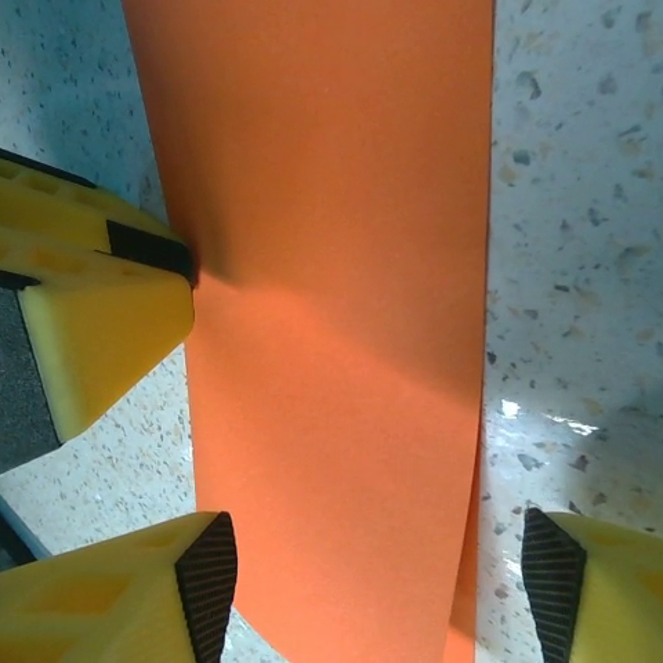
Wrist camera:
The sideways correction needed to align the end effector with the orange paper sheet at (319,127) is 0.5 inches left.
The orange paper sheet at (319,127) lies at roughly 4.2 inches from the camera.
